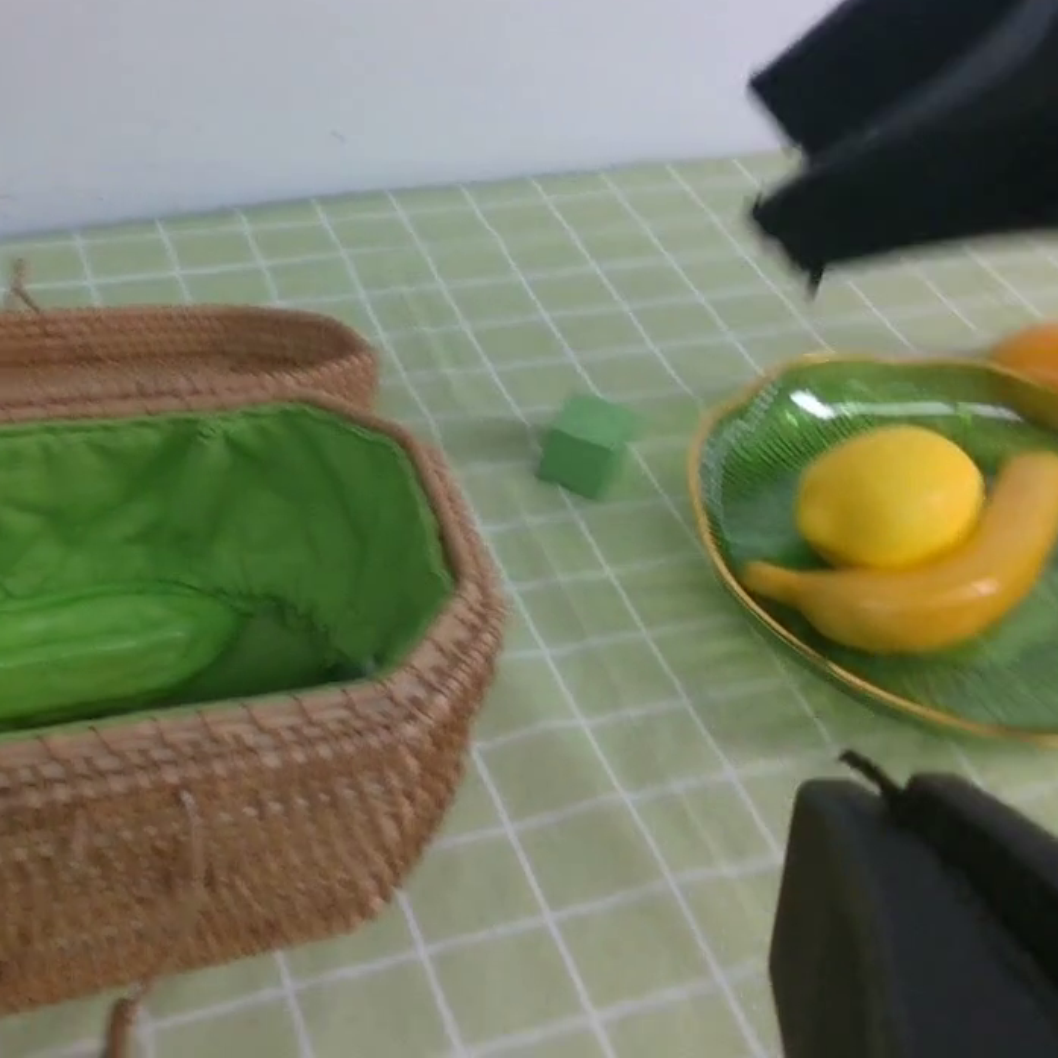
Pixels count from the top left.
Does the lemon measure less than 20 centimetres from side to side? Yes.
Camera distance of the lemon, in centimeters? About 57.8 centimetres.
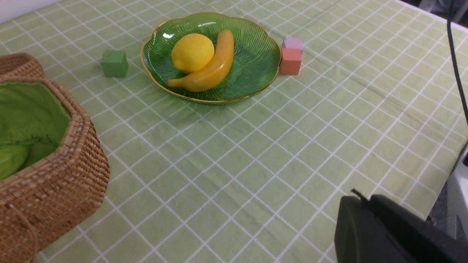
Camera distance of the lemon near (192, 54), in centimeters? About 55.7 centimetres.
